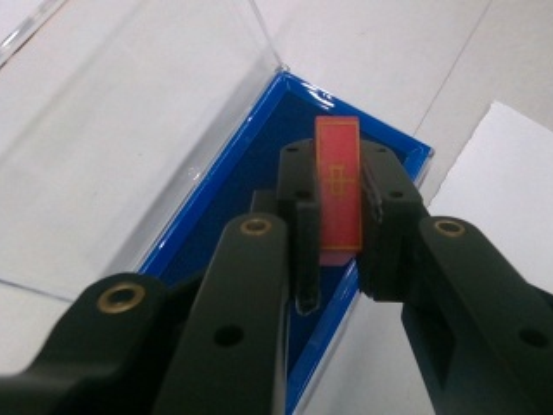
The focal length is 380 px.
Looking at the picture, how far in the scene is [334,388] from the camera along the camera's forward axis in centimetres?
15.8

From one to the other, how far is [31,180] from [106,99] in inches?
2.10

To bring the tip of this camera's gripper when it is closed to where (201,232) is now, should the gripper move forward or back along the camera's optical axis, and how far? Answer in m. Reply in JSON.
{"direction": "forward", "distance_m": 0.058}

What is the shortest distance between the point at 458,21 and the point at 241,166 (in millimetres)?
155

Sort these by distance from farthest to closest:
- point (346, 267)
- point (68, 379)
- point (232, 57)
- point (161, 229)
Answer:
1. point (232, 57)
2. point (161, 229)
3. point (346, 267)
4. point (68, 379)

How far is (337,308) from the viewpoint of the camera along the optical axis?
0.152m

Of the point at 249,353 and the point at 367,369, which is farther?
the point at 367,369

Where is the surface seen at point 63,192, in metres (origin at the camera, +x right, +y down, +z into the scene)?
(-0.101, -0.007, 0.187)

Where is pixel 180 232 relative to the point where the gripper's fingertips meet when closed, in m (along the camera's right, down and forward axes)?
(-0.054, 0.015, 0.056)

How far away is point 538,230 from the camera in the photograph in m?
0.173

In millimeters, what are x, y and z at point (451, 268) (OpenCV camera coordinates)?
(31, 11, 65)

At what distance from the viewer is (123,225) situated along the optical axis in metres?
0.181

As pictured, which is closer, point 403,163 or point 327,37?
point 403,163

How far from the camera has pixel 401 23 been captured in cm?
20.9

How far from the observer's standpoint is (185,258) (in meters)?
0.162

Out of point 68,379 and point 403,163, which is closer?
point 68,379

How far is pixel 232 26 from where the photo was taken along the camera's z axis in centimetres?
21.2

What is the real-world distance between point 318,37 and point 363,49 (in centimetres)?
2.6

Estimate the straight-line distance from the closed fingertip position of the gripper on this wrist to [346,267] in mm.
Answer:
60

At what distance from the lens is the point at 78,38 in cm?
21.1

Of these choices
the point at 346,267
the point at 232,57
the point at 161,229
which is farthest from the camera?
the point at 232,57

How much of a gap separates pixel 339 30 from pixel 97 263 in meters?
0.175

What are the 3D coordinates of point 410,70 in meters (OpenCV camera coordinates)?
(0.074, -0.076, 0.201)

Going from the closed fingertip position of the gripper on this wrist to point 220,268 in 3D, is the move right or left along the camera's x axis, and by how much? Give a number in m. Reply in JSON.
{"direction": "left", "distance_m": 0.023}

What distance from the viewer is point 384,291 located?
0.292 feet

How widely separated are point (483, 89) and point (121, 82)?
19.4 centimetres

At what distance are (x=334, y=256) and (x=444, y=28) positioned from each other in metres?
0.177
